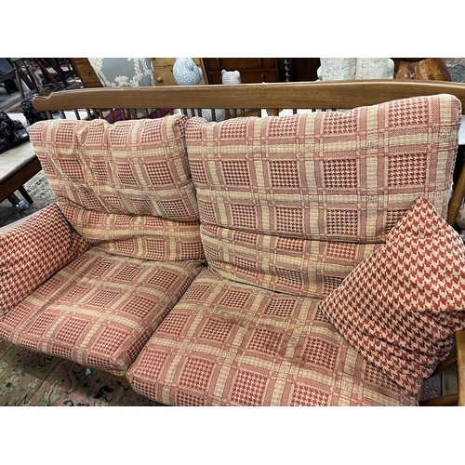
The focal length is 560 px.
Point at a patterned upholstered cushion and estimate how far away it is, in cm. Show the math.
Location: (255, 353)
Edges: (152, 339), (414, 398)
Span in the image = √((414 − 152)² + (398 − 339)²) = 269 px
Physical span ≈ 61.7 cm
Depth = focal length × physical span / span in the image = 560 × 61.7 / 269 = 128.4 cm
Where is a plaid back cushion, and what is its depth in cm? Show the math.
Location: (316, 188)
Edges: (201, 227), (456, 139)
Span in the image = √((456 − 201)² + (227 − 139)²) = 270 px
Physical span ≈ 62.2 cm
Depth = focal length × physical span / span in the image = 560 × 62.2 / 270 = 129.0 cm
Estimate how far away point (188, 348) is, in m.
1.302
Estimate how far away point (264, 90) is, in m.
1.340
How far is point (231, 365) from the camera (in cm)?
126.0
